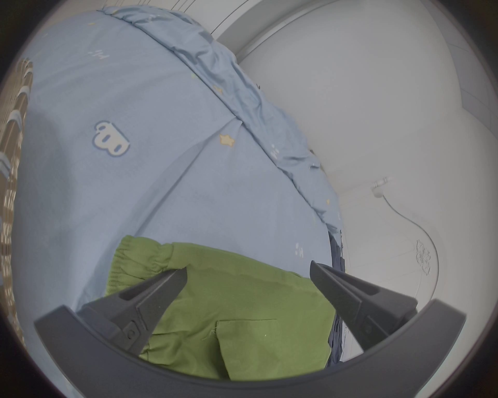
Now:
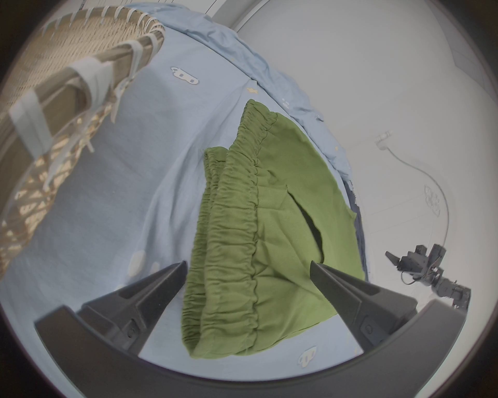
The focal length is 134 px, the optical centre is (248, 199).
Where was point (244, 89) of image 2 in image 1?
[210, 142]
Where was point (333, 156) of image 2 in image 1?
[323, 210]
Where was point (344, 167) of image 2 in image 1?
[334, 220]
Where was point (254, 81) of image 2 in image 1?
[239, 121]
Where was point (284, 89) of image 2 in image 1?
[276, 134]
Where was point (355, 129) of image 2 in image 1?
[353, 171]
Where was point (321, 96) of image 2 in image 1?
[322, 134]
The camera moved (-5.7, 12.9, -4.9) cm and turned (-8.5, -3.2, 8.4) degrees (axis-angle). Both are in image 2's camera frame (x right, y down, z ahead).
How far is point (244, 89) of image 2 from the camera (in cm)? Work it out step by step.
Same point in image 1: (210, 142)
Lens distortion: too large to triangulate
Depth by eye ≈ 25.4 cm
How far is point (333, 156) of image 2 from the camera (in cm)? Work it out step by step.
Same point in image 1: (323, 210)
Lens distortion: too large to triangulate
Depth by eye ≈ 57.1 cm
